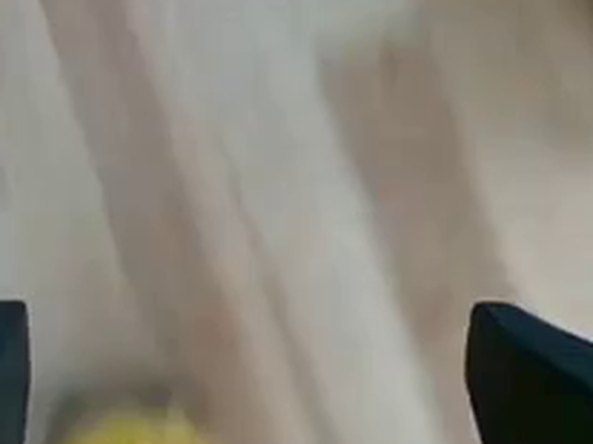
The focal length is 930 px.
In this image, the depth of the point at 290,78 is roughly 13.2 inches.
A straight line from the point at 305,305 to the point at 396,61 would be 3.7 inches long.
Going straight from the point at 411,242 to the point at 101,253 covers 4.3 inches.
The segment joining the point at 290,78 and the point at 491,164 has a length of 3.1 inches.
The z-distance from the camera to the point at 305,305 is 13.1 inches.
